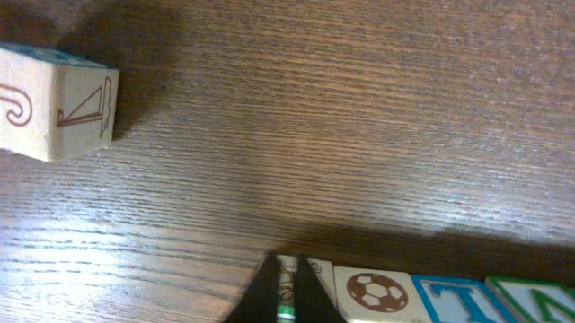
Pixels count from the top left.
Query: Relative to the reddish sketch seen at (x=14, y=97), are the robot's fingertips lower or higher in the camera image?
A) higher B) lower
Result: B) lower
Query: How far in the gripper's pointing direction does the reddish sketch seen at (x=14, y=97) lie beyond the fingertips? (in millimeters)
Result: 13 millimeters
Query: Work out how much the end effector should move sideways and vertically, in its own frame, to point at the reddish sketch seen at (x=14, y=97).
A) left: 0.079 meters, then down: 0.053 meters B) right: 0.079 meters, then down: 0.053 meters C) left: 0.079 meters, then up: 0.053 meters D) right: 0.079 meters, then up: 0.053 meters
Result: C) left: 0.079 meters, then up: 0.053 meters
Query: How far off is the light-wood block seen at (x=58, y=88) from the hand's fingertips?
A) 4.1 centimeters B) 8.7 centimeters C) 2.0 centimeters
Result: B) 8.7 centimeters
